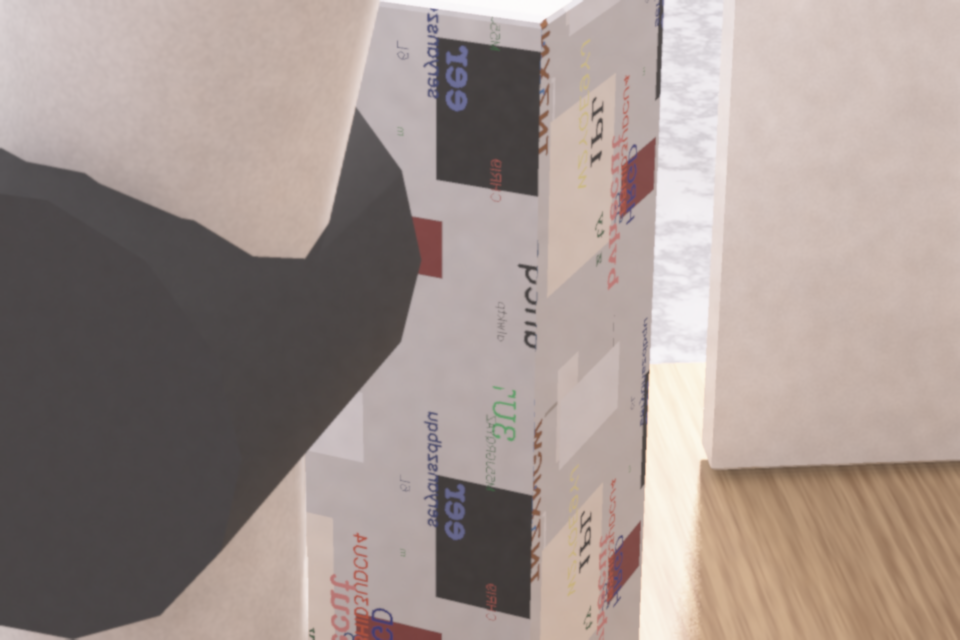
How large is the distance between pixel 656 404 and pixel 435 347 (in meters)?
0.218

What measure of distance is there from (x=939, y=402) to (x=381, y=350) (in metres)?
0.302

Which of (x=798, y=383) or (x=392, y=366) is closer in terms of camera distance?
(x=392, y=366)

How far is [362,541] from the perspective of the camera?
47.5cm

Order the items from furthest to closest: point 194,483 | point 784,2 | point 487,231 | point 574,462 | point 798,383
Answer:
point 798,383, point 784,2, point 574,462, point 487,231, point 194,483

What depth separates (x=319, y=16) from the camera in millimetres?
293

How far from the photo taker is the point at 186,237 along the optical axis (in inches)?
11.64

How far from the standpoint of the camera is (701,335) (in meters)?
2.446

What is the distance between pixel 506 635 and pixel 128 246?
200mm

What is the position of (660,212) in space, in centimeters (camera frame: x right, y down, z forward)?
(20.4, -12.1, 275.7)

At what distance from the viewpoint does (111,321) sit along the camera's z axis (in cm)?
29.1

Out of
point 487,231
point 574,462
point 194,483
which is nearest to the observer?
point 194,483

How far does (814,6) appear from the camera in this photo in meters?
0.573

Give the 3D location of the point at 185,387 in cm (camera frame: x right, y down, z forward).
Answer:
(-3.5, 0.8, 29.2)

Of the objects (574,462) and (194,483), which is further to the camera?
(574,462)

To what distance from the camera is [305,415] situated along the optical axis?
317 millimetres

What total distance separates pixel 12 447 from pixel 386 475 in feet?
0.555

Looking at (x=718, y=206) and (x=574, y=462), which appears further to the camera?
(x=718, y=206)

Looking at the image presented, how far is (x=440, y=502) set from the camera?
464mm

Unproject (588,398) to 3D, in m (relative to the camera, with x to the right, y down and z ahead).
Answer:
(0.021, 0.015, 0.474)

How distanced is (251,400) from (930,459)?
0.359m

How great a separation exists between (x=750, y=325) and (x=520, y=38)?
20.0 cm

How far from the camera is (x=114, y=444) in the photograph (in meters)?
0.298
